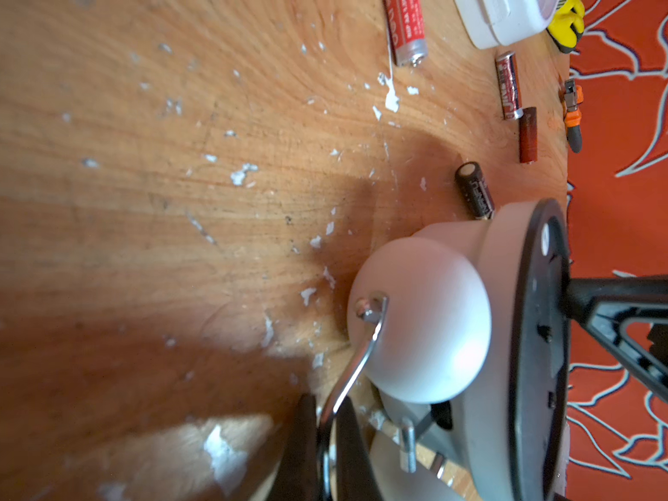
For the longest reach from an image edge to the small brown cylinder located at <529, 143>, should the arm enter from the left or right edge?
left
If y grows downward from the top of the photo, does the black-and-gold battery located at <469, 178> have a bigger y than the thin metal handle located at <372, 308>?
no
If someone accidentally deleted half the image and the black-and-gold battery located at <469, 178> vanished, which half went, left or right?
right
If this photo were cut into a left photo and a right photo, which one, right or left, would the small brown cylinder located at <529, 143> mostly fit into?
right
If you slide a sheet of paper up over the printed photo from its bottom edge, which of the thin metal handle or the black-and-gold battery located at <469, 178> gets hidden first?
the thin metal handle
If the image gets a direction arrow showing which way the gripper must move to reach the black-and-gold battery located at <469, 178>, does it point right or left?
right
